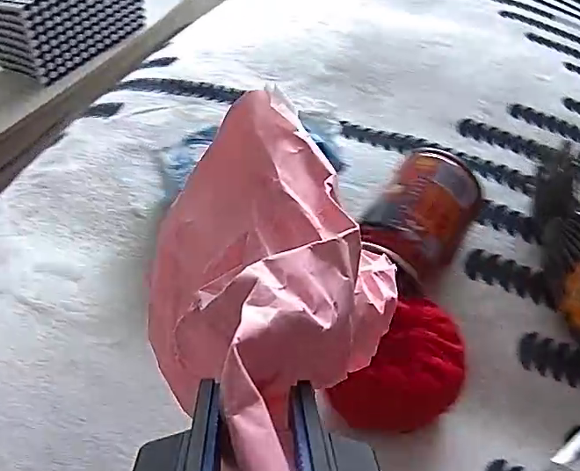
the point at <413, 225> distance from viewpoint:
30 centimeters.
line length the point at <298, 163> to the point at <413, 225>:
16 centimeters.
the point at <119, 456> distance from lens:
27 centimeters.
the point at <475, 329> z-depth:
33 centimeters.
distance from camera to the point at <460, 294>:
34 centimeters.
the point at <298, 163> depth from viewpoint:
15 centimeters.
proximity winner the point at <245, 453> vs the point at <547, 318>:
The point at <245, 453>.
